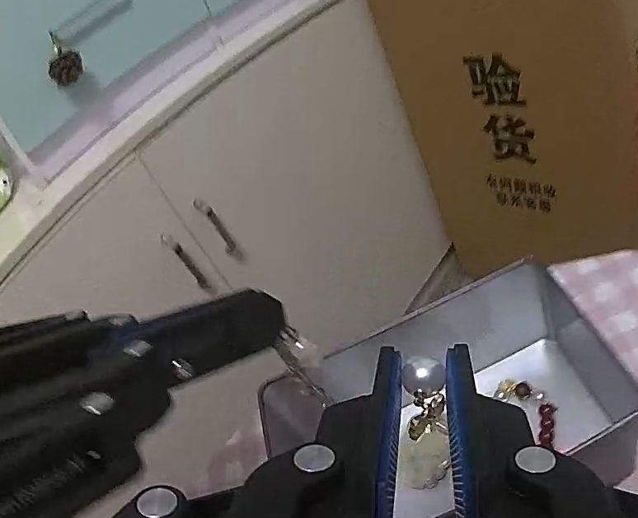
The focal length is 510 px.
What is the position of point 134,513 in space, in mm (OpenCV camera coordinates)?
(-31, 40, 70)

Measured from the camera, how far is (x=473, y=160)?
95.2 centimetres

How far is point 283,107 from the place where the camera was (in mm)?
791

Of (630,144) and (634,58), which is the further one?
(630,144)

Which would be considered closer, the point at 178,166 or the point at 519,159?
the point at 178,166

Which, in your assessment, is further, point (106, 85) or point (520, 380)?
point (106, 85)

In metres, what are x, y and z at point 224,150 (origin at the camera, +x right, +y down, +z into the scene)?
(-0.143, -0.158, 0.738)

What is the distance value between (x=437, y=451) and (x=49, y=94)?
2.211 feet

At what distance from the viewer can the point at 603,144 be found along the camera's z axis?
2.389 feet

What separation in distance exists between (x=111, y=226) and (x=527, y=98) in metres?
0.67

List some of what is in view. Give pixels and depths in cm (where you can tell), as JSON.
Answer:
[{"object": "tin", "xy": [575, 333]}, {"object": "tall cardboard box", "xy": [522, 78], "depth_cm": 74.1}, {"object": "pearl earring", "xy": [423, 375]}, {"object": "dark red bead string", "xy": [546, 420]}]

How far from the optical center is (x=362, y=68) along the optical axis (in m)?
0.88

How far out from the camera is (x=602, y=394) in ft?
0.67

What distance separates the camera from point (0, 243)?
1.980 ft

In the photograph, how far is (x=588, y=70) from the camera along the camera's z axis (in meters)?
0.65

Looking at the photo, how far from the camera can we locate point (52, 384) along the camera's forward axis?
0.372ft

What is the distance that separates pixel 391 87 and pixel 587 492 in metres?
0.96

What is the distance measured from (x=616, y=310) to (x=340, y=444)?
22.4 cm
